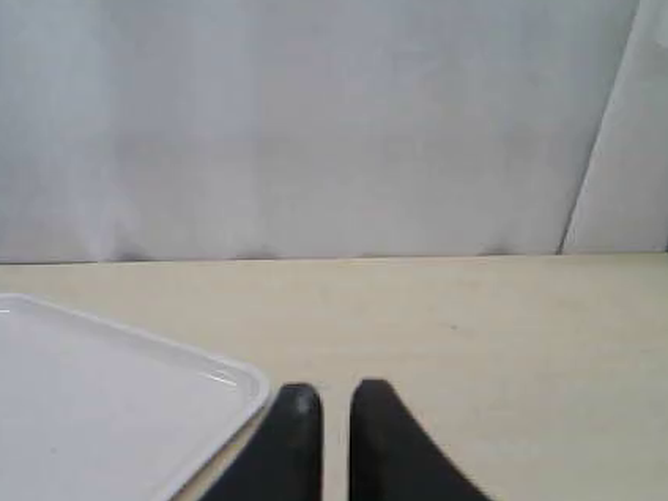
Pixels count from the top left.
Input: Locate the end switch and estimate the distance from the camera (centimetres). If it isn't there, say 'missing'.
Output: missing
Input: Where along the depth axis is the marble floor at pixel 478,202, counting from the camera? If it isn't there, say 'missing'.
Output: missing
Input: Guess how far the tray at pixel 44,421 is from the lens. If it isn't there, say 'missing'.
Output: roughly 48.1 cm
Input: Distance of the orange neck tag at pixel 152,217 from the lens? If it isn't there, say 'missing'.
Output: missing
